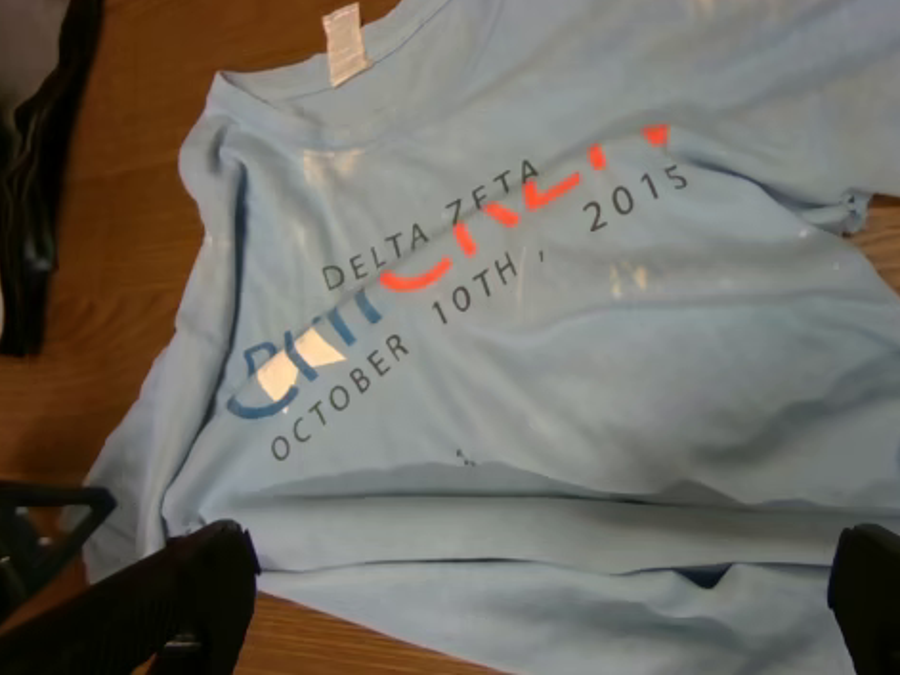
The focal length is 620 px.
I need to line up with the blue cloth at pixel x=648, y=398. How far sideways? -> Right by 5.4 cm.
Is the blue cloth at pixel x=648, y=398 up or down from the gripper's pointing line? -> Down.
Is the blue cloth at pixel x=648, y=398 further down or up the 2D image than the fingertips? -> Up.
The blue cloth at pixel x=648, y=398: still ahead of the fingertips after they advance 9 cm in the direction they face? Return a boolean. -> True
